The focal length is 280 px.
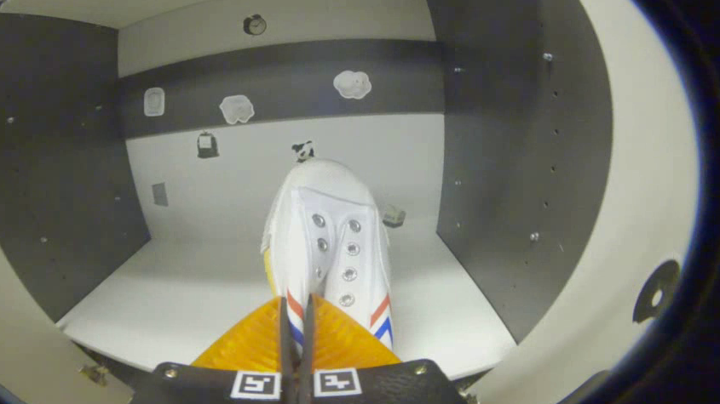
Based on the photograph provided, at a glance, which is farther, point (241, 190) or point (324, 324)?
point (241, 190)

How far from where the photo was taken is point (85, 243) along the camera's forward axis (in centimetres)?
21.8

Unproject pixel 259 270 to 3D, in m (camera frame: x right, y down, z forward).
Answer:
(-0.130, 0.107, 0.337)

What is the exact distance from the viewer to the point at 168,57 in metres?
0.27

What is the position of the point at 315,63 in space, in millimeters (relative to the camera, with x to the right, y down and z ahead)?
(-49, -207, 314)

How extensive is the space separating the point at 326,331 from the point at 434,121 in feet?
1.14

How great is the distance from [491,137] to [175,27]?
454mm

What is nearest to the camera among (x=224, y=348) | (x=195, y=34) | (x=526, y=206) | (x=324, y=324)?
(x=224, y=348)

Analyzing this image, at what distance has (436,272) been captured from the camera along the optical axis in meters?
0.34

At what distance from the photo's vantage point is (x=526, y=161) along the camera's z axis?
0.706 ft

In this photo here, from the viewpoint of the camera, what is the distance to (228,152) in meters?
0.35

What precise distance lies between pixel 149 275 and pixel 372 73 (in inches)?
17.60

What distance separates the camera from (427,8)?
0.30 meters

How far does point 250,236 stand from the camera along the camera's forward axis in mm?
400

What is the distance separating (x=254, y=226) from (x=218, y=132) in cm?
17.2

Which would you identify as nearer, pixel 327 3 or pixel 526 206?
pixel 526 206

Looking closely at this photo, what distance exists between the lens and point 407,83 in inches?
13.47

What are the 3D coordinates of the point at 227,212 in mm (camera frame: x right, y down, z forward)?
(-200, 20, 381)

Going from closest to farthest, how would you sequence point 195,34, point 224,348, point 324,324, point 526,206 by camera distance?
point 224,348 → point 324,324 → point 526,206 → point 195,34

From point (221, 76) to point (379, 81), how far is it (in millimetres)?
217

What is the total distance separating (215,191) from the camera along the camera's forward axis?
1.200 ft

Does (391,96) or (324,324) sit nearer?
(324,324)

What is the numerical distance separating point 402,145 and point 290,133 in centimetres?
15.9
